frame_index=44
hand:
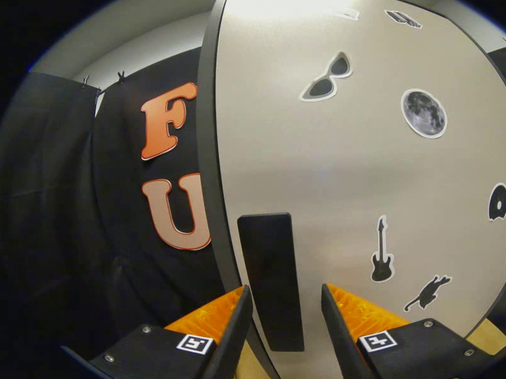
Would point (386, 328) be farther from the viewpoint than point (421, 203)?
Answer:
No.
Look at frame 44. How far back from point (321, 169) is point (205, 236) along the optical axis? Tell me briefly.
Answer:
Something like 542 mm.
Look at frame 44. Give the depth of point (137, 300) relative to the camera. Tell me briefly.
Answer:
698 mm or so.
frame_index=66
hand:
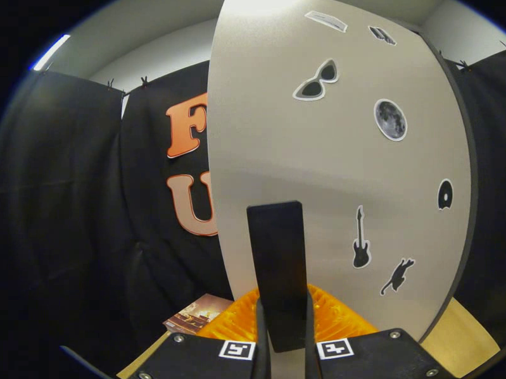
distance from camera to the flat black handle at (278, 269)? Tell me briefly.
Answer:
Roughly 120 mm.
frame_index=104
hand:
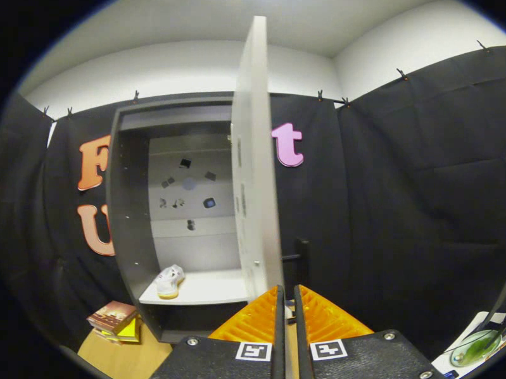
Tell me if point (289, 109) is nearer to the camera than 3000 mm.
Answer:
Yes.
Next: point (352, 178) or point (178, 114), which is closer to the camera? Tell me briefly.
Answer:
Going with point (178, 114).
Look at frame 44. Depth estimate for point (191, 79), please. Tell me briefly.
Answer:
700 mm, roughly.
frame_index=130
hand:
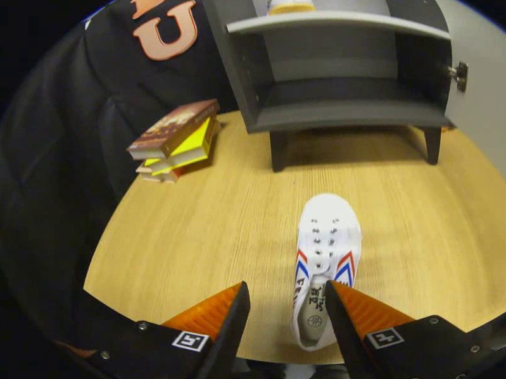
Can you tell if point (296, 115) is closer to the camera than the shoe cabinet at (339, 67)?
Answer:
Yes.
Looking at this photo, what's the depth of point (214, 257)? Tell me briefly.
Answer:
Approximately 308 mm.
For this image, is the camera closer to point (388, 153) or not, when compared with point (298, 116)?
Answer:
No.
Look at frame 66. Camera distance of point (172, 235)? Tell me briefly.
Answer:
About 849 mm from the camera.
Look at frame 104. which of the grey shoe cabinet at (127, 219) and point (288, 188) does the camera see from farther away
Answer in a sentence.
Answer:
Point (288, 188) lies farther out.
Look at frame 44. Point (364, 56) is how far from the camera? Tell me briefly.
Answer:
Close to 108 mm.
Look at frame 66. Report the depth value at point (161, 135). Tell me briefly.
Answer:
Approximately 881 mm.
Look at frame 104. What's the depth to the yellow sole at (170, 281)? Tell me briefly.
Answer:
Around 546 mm.
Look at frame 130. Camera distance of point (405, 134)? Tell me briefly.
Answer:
Looks like 382 mm.
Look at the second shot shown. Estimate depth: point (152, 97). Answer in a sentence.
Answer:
Its depth is about 932 mm.
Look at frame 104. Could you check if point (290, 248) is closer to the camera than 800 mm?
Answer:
No.
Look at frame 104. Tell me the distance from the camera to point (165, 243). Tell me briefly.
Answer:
Close to 777 mm.
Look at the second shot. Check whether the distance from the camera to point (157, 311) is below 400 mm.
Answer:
No.
